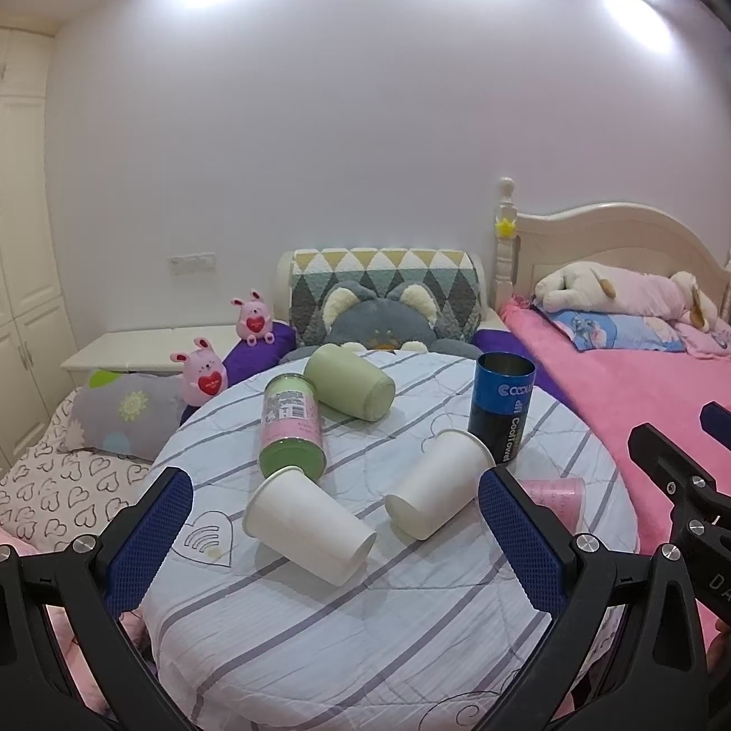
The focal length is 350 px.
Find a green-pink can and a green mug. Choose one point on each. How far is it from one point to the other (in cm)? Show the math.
Green-pink can: at (292, 427), depth ~ 32.9 cm
Green mug: at (350, 382), depth ~ 42.5 cm
Offset in the image plane ~ 7.2 cm
Depth offset = 42.5 - 32.9 = 9.6 cm
Distance = sqrt(offset in the image plane**2 + depth offset**2) = sqrt(7.2**2 + 9.6**2) = 12.0 cm
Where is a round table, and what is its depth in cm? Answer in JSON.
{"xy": [397, 636], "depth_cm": 19.0}
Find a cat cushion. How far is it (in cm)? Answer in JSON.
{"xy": [380, 324], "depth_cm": 104.5}
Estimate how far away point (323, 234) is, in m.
1.29
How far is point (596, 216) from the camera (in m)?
1.03
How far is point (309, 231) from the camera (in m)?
1.29
